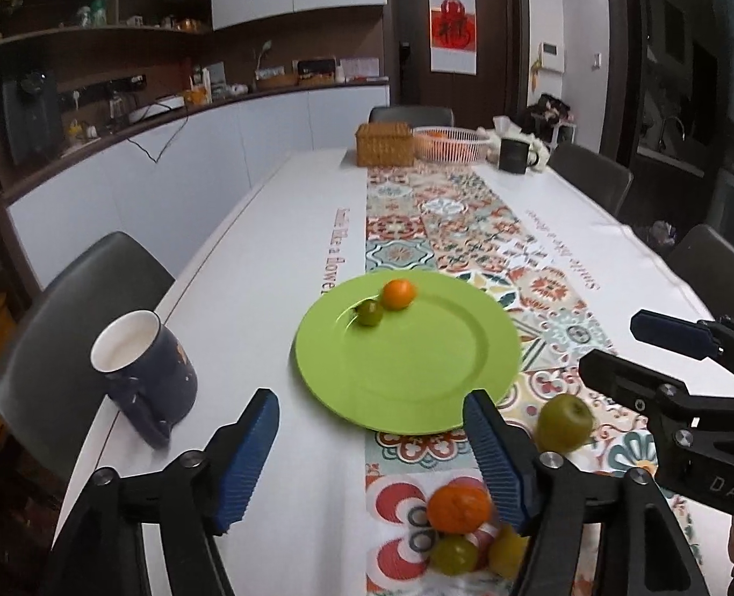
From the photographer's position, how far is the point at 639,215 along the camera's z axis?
162.1cm

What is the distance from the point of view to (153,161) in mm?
954

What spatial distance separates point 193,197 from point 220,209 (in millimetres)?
255

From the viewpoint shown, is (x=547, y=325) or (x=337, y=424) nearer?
(x=337, y=424)

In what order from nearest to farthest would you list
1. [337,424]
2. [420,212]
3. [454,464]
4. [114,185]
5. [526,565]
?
[526,565] → [454,464] → [337,424] → [420,212] → [114,185]

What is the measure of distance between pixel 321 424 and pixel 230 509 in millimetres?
202

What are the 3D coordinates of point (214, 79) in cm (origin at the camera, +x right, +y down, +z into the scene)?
(-104.4, -150.3, 172.1)

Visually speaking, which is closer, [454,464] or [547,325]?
[454,464]

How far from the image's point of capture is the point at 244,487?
79 millimetres

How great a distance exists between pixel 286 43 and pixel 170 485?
2332 mm

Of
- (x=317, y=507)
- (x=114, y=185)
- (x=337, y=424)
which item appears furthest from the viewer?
(x=114, y=185)

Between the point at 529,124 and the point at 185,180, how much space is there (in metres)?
2.12

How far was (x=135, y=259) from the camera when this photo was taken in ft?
1.41

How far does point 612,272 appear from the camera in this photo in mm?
430

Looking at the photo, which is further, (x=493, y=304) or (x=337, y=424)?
(x=493, y=304)

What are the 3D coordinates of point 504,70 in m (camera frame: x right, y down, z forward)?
(0.977, -1.652, 1.817)

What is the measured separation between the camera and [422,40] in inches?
68.47

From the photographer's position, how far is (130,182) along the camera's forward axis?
0.84 metres

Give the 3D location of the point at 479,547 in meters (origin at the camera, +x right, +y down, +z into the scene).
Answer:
(0.077, 0.171, 0.170)

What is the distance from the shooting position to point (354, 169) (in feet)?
2.80

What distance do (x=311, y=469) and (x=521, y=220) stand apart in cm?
55.8

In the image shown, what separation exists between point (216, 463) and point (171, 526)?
0.03m

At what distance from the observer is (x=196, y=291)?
16.94 inches
